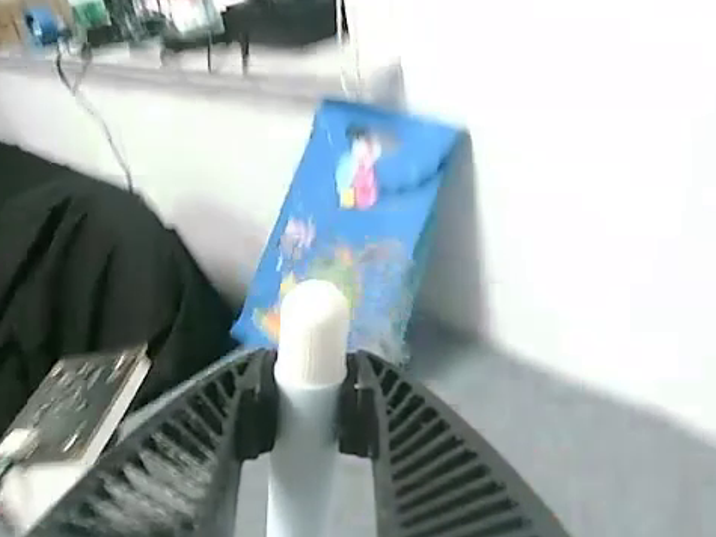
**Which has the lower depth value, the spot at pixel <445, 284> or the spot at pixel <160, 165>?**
the spot at pixel <445, 284>

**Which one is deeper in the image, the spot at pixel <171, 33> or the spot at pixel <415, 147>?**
That would be the spot at pixel <171, 33>.

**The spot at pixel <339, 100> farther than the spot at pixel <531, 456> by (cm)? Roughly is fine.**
My estimate is 17 centimeters.

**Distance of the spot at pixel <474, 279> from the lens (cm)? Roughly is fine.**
Close to 67 centimeters.

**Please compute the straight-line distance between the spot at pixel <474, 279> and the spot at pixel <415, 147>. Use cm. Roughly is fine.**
They're about 14 centimeters apart.

